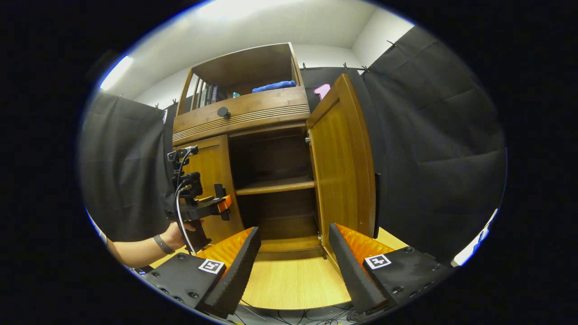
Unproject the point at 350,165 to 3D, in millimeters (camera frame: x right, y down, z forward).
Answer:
(102, 0, 229)

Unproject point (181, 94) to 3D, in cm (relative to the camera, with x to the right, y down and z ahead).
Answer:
(-55.6, -41.8, 49.5)

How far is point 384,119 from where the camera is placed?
3.113ft

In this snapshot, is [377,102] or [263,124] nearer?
[263,124]

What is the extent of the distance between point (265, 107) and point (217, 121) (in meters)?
0.18

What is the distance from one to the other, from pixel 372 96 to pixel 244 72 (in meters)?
1.08

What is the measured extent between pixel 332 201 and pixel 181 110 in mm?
775

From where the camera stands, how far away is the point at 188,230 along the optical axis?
25.0 cm

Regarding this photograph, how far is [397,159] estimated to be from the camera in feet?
2.89

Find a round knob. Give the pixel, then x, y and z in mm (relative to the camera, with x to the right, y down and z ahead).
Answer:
(223, 112), at (-223, -207, 420)

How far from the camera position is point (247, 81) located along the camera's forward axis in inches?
27.80

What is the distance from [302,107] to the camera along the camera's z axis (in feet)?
1.51

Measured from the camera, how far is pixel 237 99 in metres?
0.46

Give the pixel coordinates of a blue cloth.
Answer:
[274,85]

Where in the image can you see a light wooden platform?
(293, 280)

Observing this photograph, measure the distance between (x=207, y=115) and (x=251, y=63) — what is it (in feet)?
1.34

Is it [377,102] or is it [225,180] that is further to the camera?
[377,102]

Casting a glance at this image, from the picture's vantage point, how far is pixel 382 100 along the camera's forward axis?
92.8 centimetres

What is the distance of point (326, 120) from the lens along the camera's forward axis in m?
0.31

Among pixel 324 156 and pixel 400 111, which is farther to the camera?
pixel 400 111
